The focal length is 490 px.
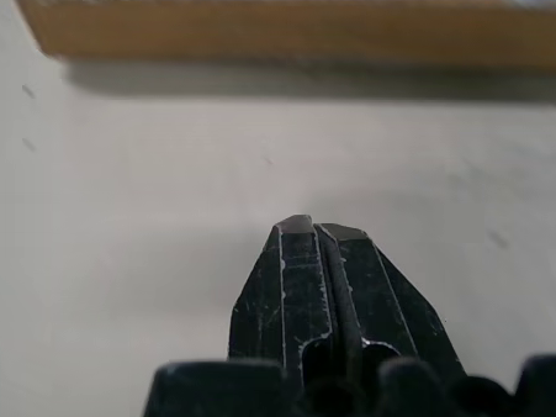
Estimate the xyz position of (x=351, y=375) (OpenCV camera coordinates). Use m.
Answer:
(0.010, 0.023, 0.066)

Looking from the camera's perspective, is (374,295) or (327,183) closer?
(374,295)

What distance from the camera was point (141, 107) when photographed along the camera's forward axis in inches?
5.64

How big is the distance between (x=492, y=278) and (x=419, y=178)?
0.033 metres

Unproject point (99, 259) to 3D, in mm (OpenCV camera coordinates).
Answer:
(-45, 13, 122)

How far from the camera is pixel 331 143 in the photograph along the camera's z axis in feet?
0.461

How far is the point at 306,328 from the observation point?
0.216 feet

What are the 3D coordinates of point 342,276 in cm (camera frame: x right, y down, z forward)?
(1.0, 1.1, 7.5)

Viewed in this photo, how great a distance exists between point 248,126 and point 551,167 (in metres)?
0.089

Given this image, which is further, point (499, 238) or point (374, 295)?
point (499, 238)

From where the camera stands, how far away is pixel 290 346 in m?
0.063

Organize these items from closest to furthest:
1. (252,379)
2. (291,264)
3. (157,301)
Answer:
(252,379) → (291,264) → (157,301)

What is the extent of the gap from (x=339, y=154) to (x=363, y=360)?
8.3cm

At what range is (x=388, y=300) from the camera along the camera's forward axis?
0.071 m

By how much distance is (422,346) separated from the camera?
0.209 feet

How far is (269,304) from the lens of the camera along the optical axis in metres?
0.072

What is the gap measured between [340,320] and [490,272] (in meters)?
0.072

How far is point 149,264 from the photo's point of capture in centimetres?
12.2

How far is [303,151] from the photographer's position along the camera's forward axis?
13.9 cm

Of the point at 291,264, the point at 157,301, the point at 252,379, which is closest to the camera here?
the point at 252,379

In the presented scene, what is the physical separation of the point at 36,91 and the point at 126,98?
0.027 m

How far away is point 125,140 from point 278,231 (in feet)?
0.225

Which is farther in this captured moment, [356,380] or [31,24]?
[31,24]
